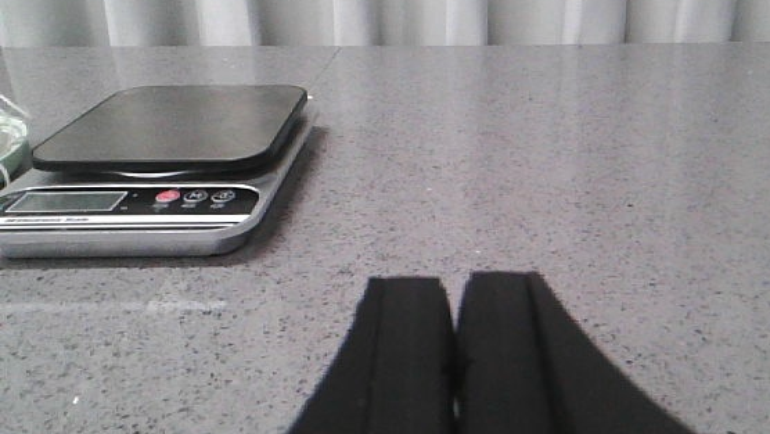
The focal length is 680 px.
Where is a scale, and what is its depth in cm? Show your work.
Location: (168, 169)
Endpoints: (27, 172), (289, 169)
Size in the image = sqrt((289 - 27)^2 + (172 - 169)^2) = 262 px
Actual size: about 14.8 cm
Depth = focal length * actual size / size in the image = 680 * 14.8 / 262 = 38.4 cm
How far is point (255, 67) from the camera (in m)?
0.708
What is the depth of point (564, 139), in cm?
49.9
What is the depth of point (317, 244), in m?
0.358
